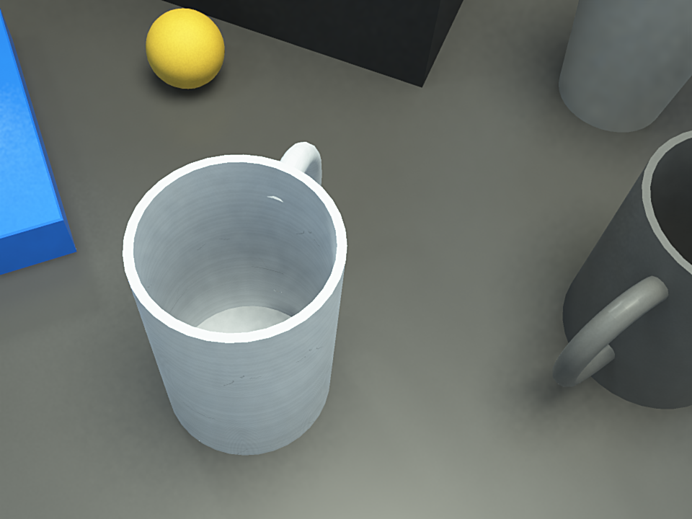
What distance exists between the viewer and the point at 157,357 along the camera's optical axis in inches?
10.61

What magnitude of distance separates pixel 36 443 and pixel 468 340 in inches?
7.32

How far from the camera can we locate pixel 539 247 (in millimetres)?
379

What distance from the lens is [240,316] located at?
0.345 metres

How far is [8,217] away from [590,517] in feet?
0.890

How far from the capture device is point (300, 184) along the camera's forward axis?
0.260m

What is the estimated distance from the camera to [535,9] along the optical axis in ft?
1.533

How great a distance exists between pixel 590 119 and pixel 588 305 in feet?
0.437

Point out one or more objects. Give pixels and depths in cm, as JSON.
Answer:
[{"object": "mug", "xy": [662, 283], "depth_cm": 27.6}]

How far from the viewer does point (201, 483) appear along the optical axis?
0.310 metres

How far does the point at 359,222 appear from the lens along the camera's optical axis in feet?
1.246

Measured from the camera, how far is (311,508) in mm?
308

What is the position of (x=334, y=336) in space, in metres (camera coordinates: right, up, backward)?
(-0.004, -0.028, -0.284)

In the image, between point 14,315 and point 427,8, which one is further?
point 427,8

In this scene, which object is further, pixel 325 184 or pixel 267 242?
pixel 325 184

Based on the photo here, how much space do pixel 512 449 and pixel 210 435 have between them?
124mm

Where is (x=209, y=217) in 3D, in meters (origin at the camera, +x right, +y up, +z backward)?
(-0.049, 0.015, -0.283)

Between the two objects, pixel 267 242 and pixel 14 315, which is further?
pixel 14 315
